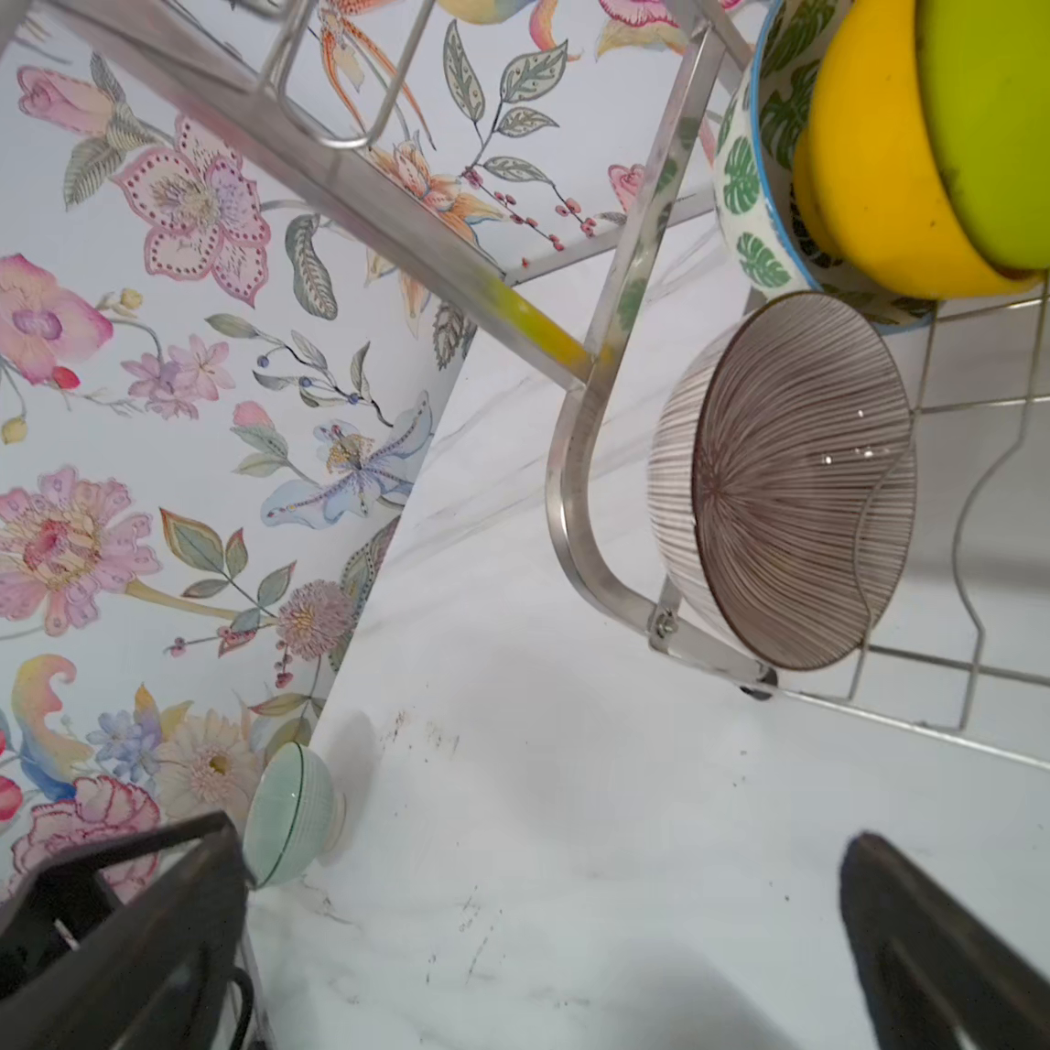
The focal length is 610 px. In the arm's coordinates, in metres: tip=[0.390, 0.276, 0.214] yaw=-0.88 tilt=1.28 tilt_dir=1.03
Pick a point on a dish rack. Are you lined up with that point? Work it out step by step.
Dish rack: at (211, 78)
Spot straight below the gripper: (979, 951)
Gap right in the picture ≈ -0.017 m
Gap up in the picture ≈ 0.159 m
Picture right, in the arm's axes = (cos(yaw), sin(yaw)) = (cos(-0.88), sin(-0.88)) = (0.637, -0.771)
Picture up, in the arm's axes = (-sin(yaw), cos(yaw)) = (0.771, 0.637)
Move = gap right × picture right + gap up × picture up = -0.017 × (0.637, -0.771) + 0.159 × (0.771, 0.637) = (0.112, 0.114) m
Target = tip + move = (0.390, 0.276) + (0.112, 0.114) = (0.502, 0.390) m
Length of the move = √(0.112² + 0.114²) = 0.160 m
Lined up (within 0.02 m)? 0.160 ≥ 0.02, so no
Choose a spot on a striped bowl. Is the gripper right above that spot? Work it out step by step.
Striped bowl: at (785, 460)
Spot straight below the gripper: (979, 951)
Gap right in the picture ≈ 0.017 m (measured parallel to the ground, though from here the point appears left of the landing spot)
Gap up in the picture ≈ 0.147 m
Picture right, in the arm's axes = (cos(yaw), sin(yaw)) = (cos(-0.88), sin(-0.88)) = (0.637, -0.771)
Picture up, in the arm's axes = (-sin(yaw), cos(yaw)) = (0.771, 0.637)
Move = gap right × picture right + gap up × picture up = 0.017 × (0.637, -0.771) + 0.147 × (0.771, 0.637) = (0.124, 0.081) m
Target = tip + move = (0.390, 0.276) + (0.124, 0.081) = (0.514, 0.357) m
Length of the move = √(0.124² + 0.081²) = 0.148 m
Lined up (within 0.02 m)? 0.148 ≥ 0.02, so no
